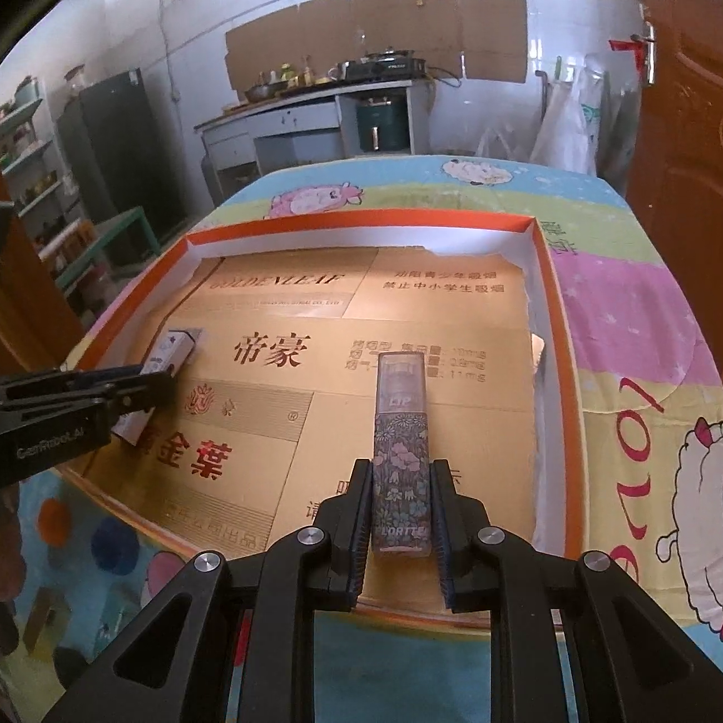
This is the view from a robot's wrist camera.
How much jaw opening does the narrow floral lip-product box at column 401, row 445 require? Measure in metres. 0.020 m
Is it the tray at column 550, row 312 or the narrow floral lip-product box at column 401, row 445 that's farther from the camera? the tray
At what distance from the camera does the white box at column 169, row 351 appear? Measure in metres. 0.173 m
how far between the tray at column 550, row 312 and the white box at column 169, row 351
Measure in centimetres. 21.7 cm
